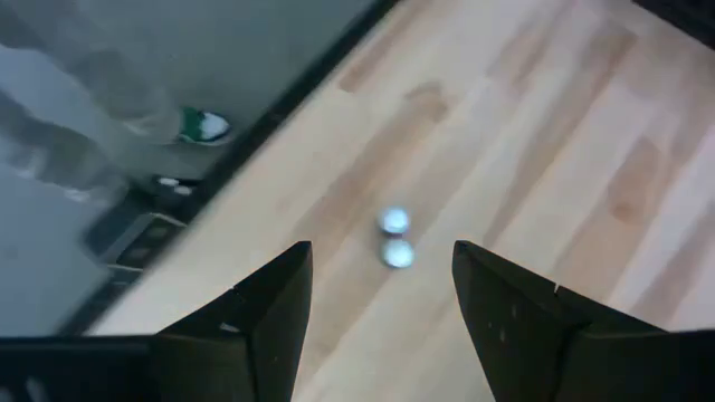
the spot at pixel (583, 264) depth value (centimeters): 27.1
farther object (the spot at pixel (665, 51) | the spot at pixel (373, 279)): spot at pixel (665, 51)
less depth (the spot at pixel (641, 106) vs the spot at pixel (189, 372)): spot at pixel (189, 372)
